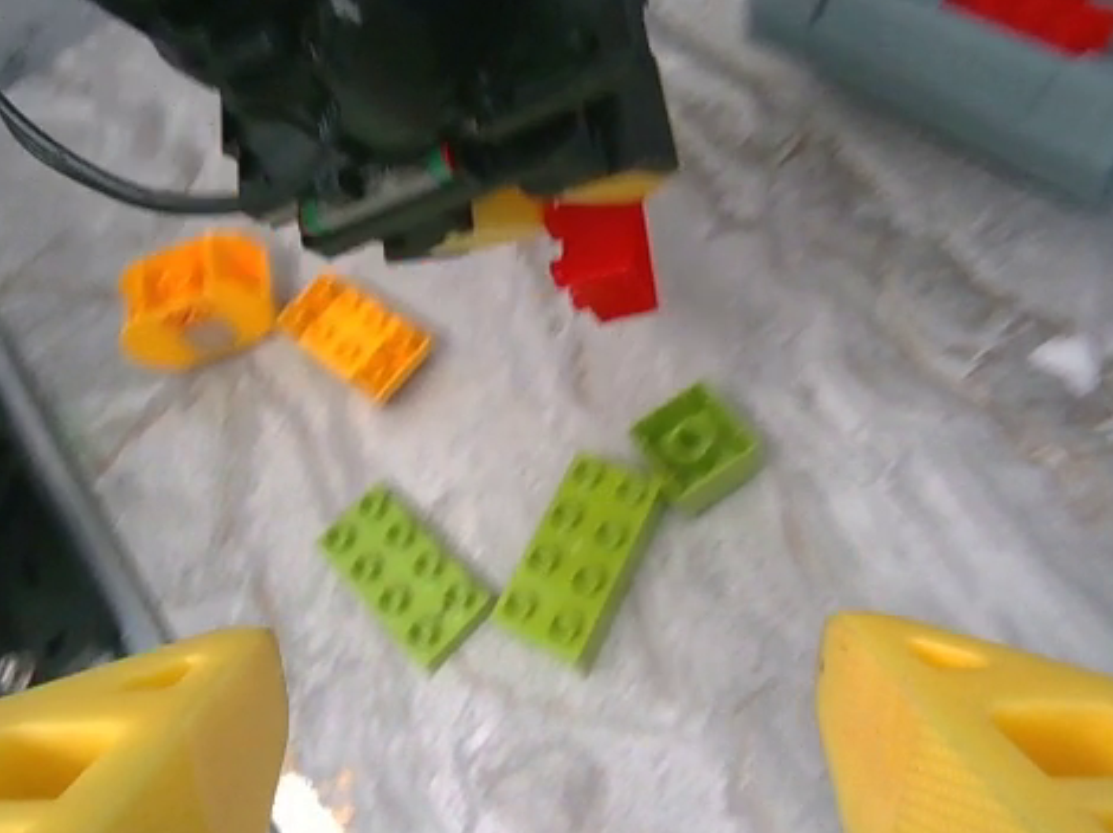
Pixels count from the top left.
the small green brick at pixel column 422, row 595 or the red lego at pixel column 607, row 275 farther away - the small green brick
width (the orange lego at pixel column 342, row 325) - 3.2 cm
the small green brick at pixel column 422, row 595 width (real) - 3.1 cm
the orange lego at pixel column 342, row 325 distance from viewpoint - 36.5 cm
